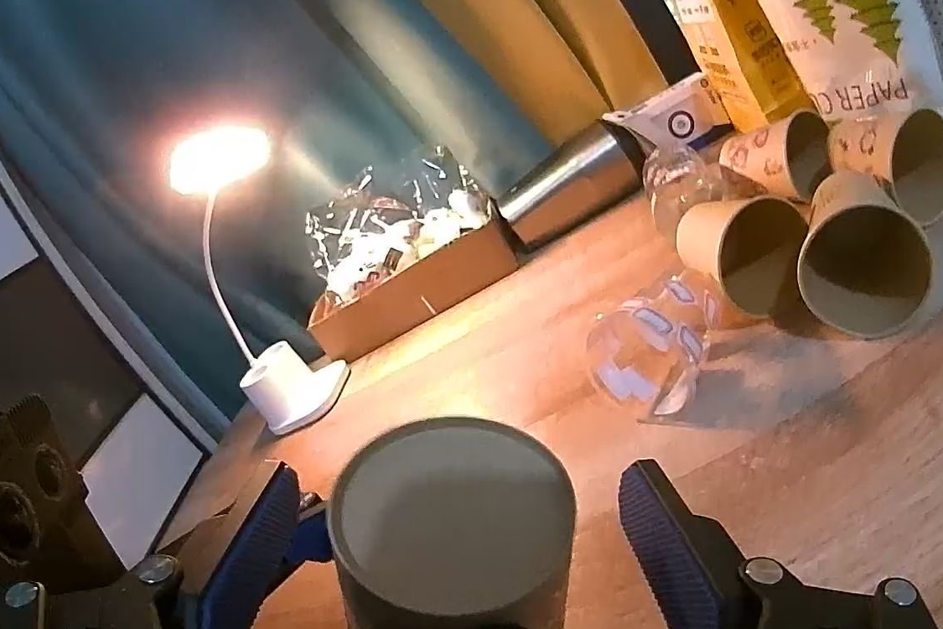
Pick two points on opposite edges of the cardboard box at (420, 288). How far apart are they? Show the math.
Actual size ≈ 26.3 cm
Endpoints: (318, 342), (510, 243)
Size in pixels = sqrt((510 - 318)^2 + (342 - 243)^2) = 216 px
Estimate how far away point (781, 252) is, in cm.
28.0
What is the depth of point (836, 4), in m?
0.25
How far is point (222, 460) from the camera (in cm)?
63.6
